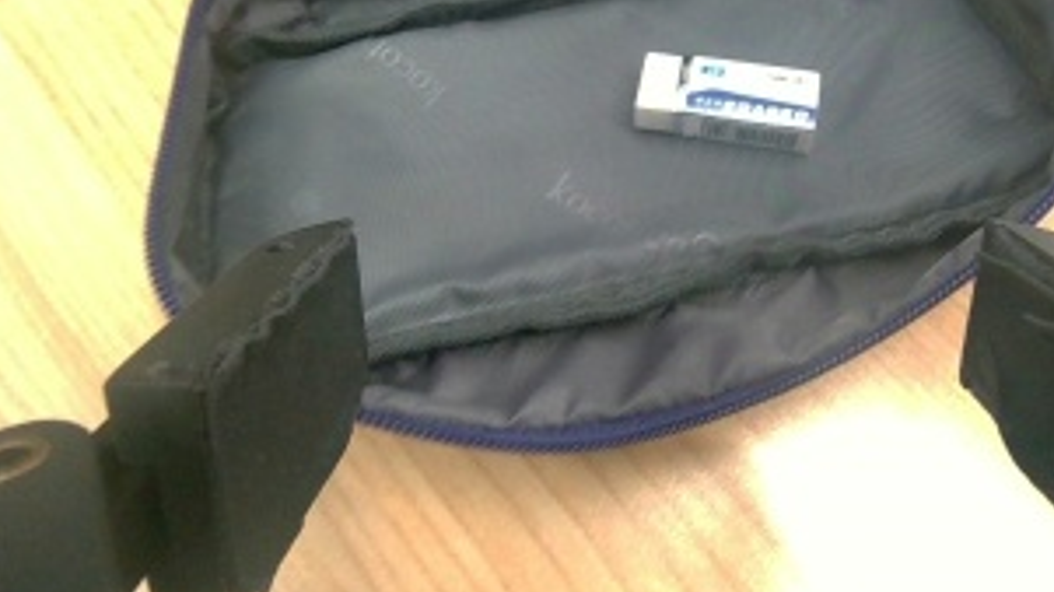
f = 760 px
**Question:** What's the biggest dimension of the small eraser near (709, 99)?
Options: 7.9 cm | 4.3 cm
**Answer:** 4.3 cm

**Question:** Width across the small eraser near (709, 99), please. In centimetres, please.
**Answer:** 1.9 cm

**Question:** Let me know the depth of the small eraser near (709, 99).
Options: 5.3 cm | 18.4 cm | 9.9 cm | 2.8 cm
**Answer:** 18.4 cm

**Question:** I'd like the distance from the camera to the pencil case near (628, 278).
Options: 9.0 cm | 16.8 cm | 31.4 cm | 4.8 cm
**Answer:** 16.8 cm

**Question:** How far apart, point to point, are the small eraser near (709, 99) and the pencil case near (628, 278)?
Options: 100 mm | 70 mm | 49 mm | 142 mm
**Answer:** 49 mm

